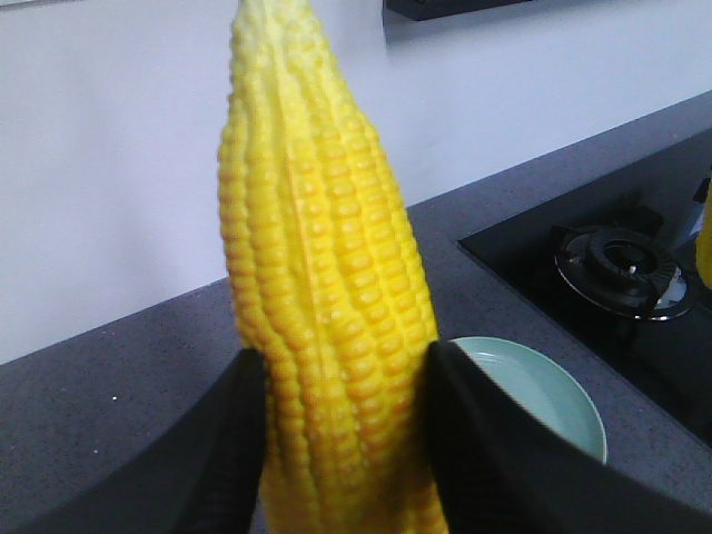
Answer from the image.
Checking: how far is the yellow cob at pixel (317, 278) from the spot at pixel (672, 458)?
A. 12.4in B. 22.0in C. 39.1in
B. 22.0in
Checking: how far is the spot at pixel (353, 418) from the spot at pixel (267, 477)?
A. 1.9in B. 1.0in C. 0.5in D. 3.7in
B. 1.0in
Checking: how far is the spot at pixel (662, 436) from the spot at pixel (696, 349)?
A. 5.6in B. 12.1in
A. 5.6in
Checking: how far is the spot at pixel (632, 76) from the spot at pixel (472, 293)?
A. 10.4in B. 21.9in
B. 21.9in
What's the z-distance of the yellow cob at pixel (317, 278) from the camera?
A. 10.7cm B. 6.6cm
A. 10.7cm
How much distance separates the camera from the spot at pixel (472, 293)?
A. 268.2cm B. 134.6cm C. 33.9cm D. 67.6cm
D. 67.6cm
